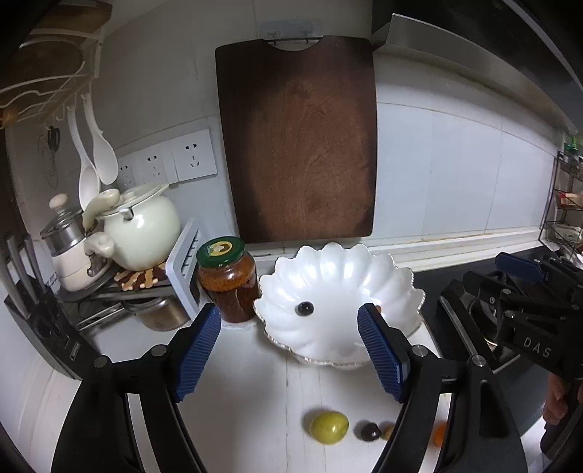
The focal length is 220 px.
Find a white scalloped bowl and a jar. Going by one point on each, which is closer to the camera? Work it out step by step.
White scalloped bowl: at (335, 278), depth: about 45.7 cm
Jar: at (227, 270), depth: about 33.5 cm
Comparison: 33.5 < 45.7
Answer: jar
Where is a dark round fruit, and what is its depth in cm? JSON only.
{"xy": [304, 309], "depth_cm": 37.8}
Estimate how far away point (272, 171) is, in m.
0.369
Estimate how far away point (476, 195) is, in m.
0.412
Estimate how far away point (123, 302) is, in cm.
32.5
